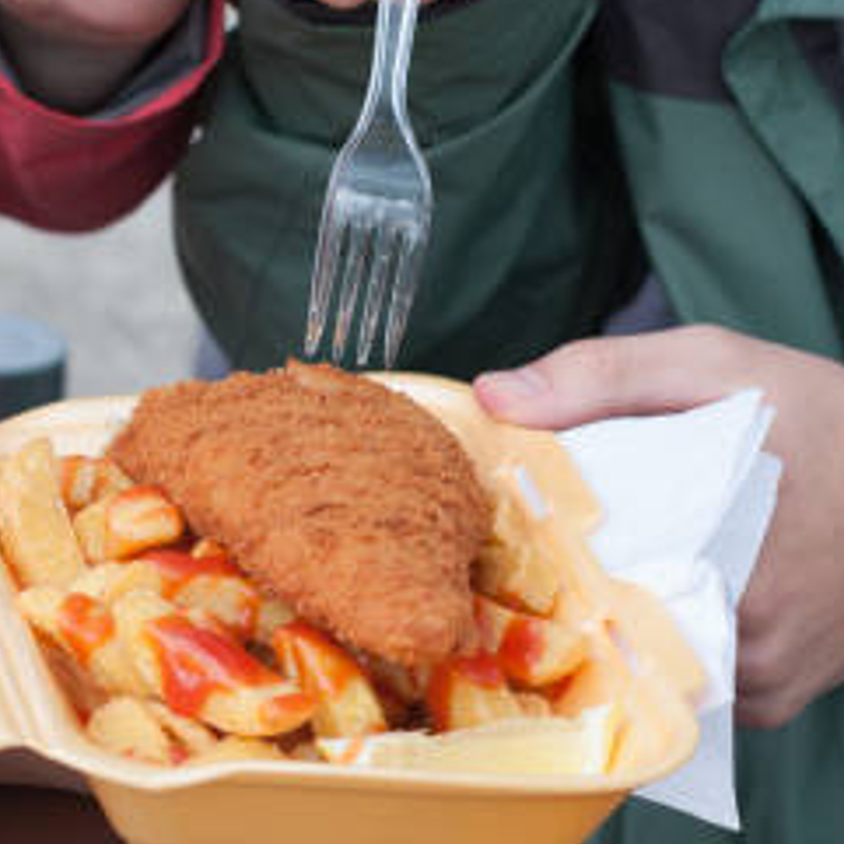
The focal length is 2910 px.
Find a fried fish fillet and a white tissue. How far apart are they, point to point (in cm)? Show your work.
Fried fish fillet: at (323, 499), depth ≈ 86.2 cm
White tissue: at (688, 551), depth ≈ 86.0 cm
Gap in the image plane ≈ 10.8 cm
Depth gap = 86.2 − 86.0 = 0.2 cm
Straight-line distance = √(gap in the image plane² + depth gap²) = √(10.8² + 0.2²) = 10.8 cm
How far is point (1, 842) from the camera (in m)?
0.912
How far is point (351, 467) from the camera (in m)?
0.869
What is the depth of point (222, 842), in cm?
77.0
